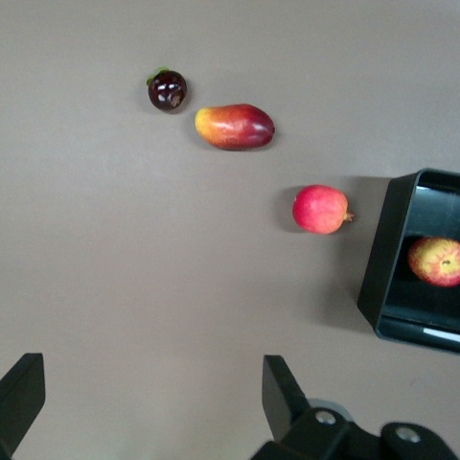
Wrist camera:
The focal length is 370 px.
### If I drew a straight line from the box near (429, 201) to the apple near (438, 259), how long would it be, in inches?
4.1 in

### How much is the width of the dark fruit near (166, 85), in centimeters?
6.1 cm

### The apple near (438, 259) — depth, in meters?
0.530 m

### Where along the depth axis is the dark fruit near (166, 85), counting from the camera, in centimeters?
56.2 cm

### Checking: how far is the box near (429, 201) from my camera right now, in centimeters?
58.2 cm

